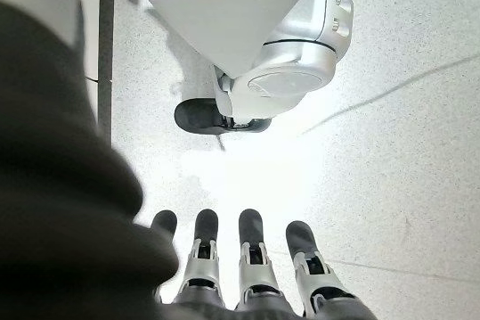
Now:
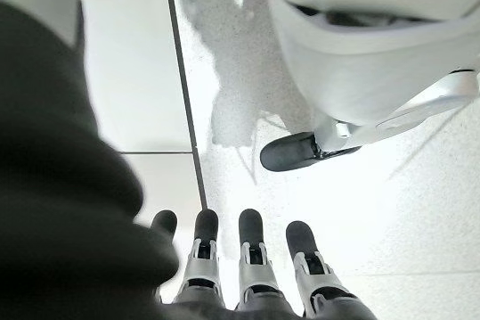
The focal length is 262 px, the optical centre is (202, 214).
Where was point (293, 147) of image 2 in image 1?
[204, 112]
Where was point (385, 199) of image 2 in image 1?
[272, 183]
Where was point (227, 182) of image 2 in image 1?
[137, 129]
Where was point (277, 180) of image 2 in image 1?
[186, 141]
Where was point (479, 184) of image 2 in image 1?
[345, 189]
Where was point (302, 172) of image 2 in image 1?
[210, 140]
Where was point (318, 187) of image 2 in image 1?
[221, 158]
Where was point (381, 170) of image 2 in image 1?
[275, 157]
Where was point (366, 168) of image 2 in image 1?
[264, 152]
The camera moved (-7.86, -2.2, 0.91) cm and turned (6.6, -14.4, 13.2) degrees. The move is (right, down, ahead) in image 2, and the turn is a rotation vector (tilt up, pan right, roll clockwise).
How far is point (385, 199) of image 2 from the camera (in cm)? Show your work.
Same point in image 1: (272, 183)
Lens distortion: small
Without the rotation = (272, 183) rotated by (-6.6, 14.4, -13.2) degrees = (341, 187)
Disparity in x = 341 − 385 = -44 px
Pixels from centre = 341 − 202 = 139 px
Depth = (focal length × move right − pixels from centre × move ahead) / disparity = (262 × (-7.86) − 139 × 0.91) / (-44) = (-2059.32 − 126.49) / (-44) = -2185.81 / (-44) = 49.7 cm
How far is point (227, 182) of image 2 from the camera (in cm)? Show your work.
Same point in image 1: (137, 129)
Lens distortion: small
Without the rotation = (137, 129) rotated by (-6.6, 14.4, -13.2) degrees = (191, 172)
Disparity in x = 191 − 227 = -36 px
Pixels from centre = 191 − 202 = -11 px
Depth = (focal length × move right − pixels from centre × move ahead) / disparity = (262 × (-7.86) − (-11) × 0.91) / (-36) = (-2059.32 − (-10.01)) / (-36) = -2049.31 / (-36) = 56.9 cm
